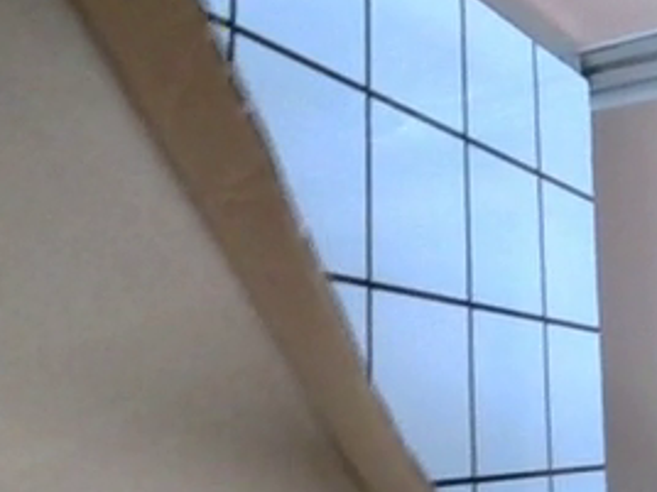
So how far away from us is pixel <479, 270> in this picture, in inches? Approx. 22.5 inches.
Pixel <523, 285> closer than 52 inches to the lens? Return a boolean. True
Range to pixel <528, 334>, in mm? Approx. 613 millimetres.
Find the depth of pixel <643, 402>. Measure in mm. Approx. 726 millimetres.
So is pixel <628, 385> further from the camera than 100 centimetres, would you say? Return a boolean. False
